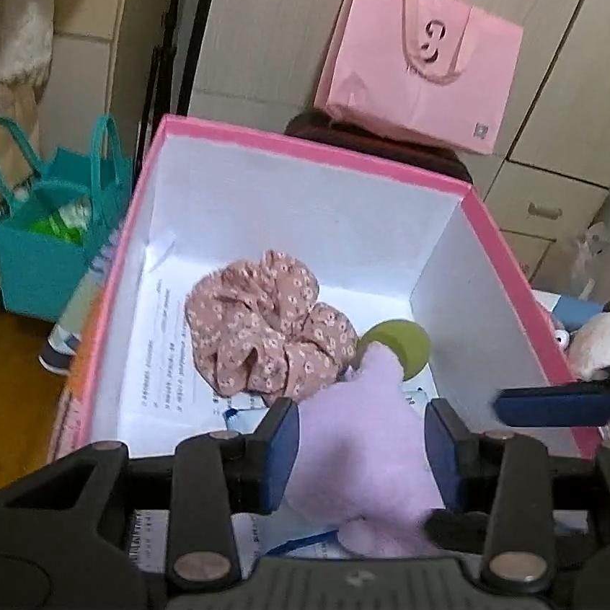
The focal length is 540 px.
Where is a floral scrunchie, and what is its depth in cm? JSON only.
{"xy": [264, 331], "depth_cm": 28.7}
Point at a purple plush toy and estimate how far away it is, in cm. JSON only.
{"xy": [365, 453], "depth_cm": 21.7}
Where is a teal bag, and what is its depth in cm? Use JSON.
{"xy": [55, 244], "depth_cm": 75.0}
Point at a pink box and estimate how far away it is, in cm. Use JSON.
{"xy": [308, 147], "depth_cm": 31.2}
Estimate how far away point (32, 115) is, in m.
0.87
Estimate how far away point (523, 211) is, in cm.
125.7
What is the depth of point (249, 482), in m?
0.10
